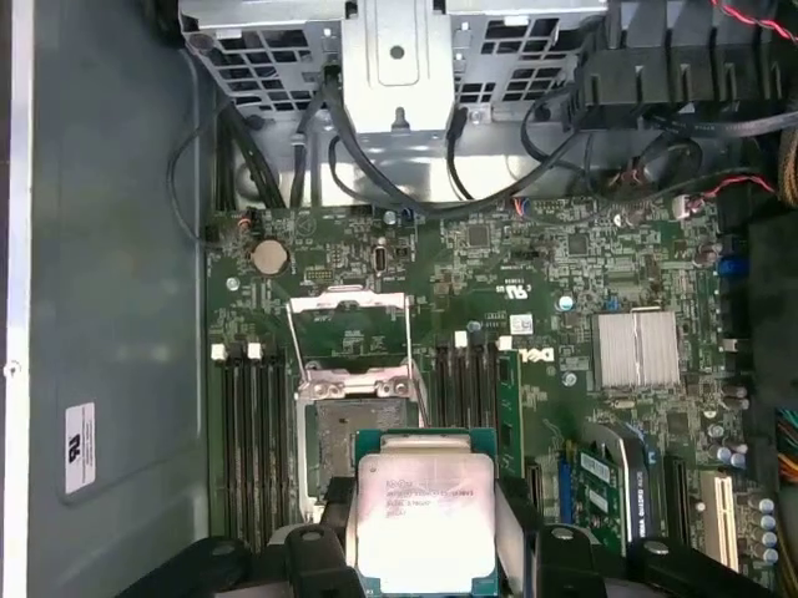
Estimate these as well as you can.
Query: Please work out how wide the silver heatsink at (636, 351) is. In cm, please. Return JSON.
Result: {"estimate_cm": 4.6}
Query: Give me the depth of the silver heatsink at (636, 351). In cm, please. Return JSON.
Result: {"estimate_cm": 27.5}
